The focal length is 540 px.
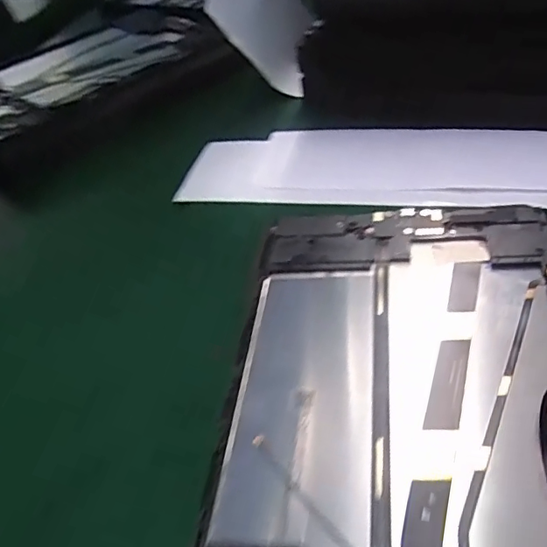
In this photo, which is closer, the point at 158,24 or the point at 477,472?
the point at 477,472

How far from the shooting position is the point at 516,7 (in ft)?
1.016

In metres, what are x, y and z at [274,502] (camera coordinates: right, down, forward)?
(0.001, 0.079, 0.185)

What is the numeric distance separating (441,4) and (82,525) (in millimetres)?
585

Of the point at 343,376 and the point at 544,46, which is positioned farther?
the point at 544,46

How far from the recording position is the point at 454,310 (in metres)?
0.233

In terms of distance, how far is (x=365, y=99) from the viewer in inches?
16.25

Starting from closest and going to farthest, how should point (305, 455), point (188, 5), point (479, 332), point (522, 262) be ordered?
point (305, 455)
point (479, 332)
point (522, 262)
point (188, 5)

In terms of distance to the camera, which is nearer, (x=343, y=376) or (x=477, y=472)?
(x=477, y=472)

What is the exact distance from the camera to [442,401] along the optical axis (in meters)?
0.201

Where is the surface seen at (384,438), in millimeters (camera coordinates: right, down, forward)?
(41, 60, 190)

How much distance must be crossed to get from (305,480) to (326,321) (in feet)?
0.246

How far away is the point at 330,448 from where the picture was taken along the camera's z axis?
0.195m

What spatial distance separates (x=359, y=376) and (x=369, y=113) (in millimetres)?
277

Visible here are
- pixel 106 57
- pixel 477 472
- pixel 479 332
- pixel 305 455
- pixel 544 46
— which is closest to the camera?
pixel 477 472

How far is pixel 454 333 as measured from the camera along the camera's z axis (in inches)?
8.79

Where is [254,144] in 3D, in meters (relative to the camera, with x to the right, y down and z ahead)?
(-0.011, -0.093, 0.406)

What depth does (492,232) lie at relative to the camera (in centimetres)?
26.2

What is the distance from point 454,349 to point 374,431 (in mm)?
53

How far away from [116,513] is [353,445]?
49.0 cm

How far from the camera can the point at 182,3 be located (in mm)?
596

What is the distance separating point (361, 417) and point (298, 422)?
2.6 cm

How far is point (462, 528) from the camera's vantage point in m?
0.164
